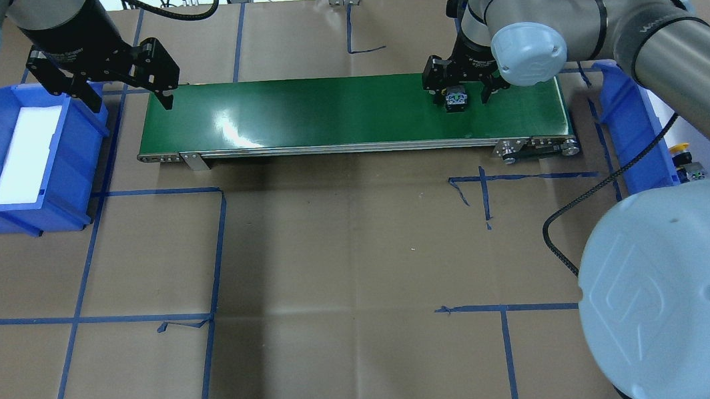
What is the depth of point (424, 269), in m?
0.810
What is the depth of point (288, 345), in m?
0.769
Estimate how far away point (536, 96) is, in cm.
86.3
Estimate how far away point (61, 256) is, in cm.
86.2
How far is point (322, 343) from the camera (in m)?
0.769
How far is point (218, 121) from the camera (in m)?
0.876
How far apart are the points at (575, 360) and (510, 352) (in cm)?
10.1
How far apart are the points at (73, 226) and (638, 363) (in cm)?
89.9
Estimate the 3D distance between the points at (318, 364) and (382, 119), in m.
0.443
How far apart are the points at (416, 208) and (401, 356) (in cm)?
26.1
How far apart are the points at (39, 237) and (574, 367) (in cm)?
96.1
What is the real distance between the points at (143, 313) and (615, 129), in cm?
92.2
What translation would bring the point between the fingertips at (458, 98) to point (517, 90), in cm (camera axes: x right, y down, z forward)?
11.6, -1.9, 2.1
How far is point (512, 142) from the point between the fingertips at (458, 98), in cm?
12.6
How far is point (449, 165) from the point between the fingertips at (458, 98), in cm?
12.8
